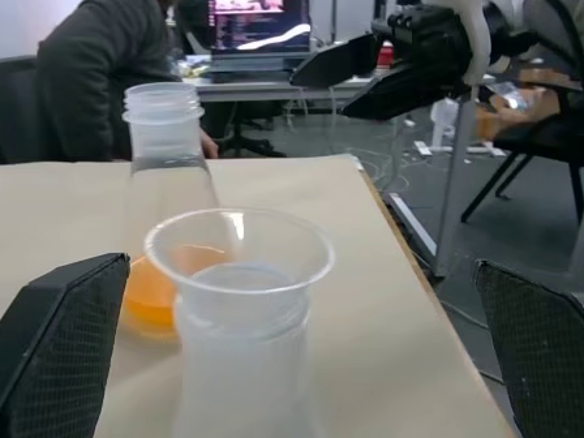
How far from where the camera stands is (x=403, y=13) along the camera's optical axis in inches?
13.24

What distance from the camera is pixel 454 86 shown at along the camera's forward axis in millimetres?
331

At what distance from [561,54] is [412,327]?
20.6 cm

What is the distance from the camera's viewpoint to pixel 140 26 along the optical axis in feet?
3.064

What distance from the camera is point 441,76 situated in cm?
32.5

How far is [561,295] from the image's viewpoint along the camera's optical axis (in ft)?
0.249

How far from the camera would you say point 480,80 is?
332 mm

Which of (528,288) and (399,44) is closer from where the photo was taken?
(528,288)

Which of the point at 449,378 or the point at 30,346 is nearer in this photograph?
the point at 30,346

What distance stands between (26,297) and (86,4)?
3.232 ft

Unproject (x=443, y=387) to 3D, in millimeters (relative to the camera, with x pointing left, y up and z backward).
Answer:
(-89, -99, -300)

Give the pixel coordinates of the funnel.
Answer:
[237, 253]

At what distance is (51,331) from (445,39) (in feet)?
1.016

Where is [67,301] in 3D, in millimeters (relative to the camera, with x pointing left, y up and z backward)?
(32, -12, -70)

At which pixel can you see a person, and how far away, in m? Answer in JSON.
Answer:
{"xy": [115, 39], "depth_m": 0.904}

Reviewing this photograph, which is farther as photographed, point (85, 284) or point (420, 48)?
point (420, 48)

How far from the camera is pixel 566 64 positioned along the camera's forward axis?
354 mm

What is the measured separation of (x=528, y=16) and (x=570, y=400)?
330mm

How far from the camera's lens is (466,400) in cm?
29.1
